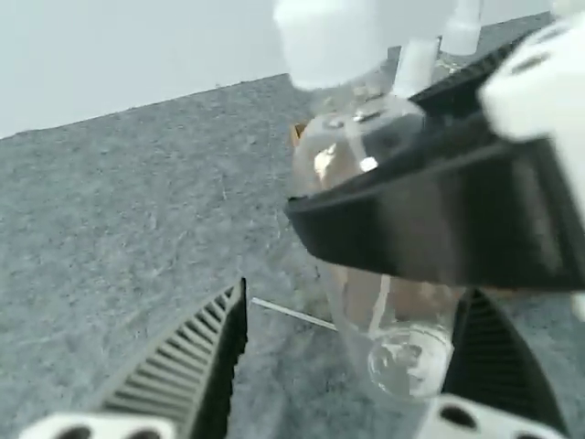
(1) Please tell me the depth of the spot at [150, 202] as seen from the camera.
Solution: Roughly 30.4 centimetres.
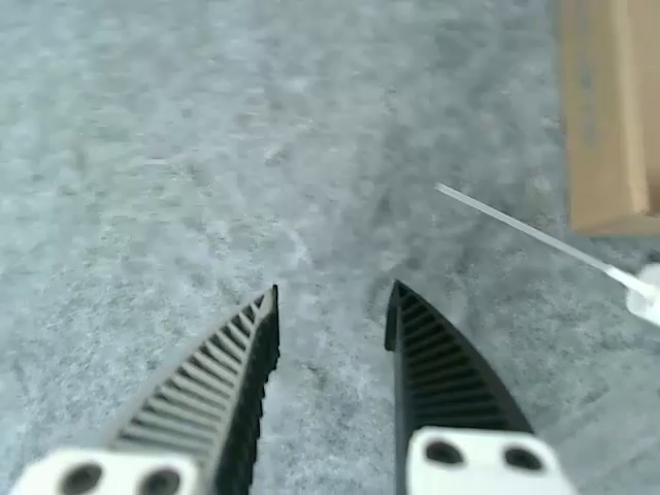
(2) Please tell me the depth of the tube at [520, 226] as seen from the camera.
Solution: Roughly 21.0 centimetres.
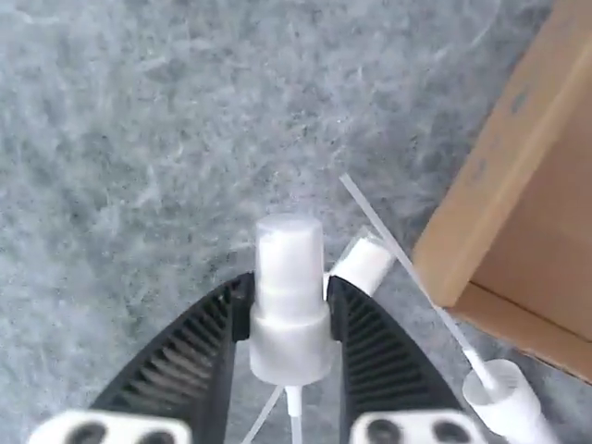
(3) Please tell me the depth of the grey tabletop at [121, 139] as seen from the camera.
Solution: Roughly 17.0 centimetres.
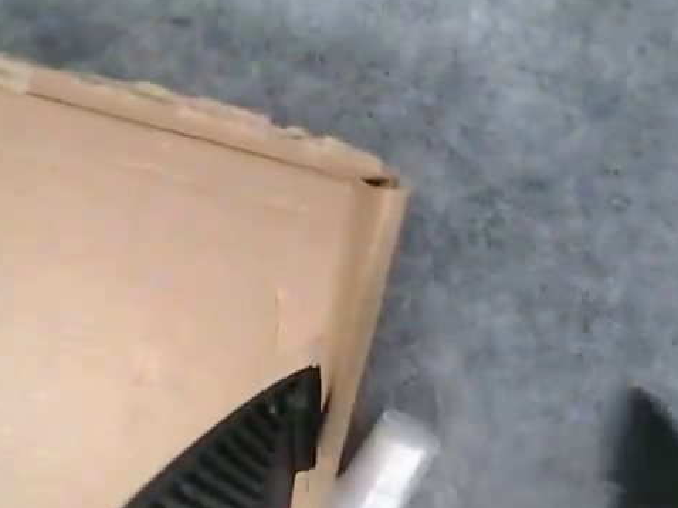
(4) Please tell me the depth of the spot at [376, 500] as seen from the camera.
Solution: Roughly 16.0 centimetres.
